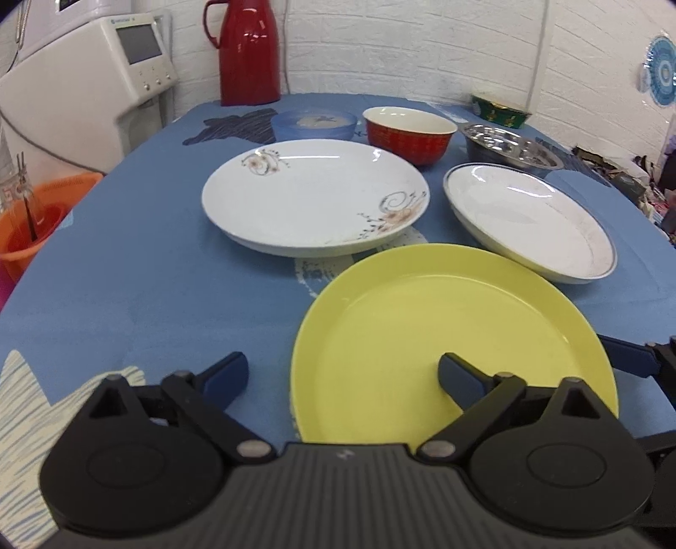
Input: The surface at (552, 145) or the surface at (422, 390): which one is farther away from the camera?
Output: Farther: the surface at (552, 145)
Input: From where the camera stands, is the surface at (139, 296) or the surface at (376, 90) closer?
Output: The surface at (139, 296), it seems.
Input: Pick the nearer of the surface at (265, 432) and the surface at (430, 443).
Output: The surface at (430, 443).
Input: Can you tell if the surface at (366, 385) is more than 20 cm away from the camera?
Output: Nope
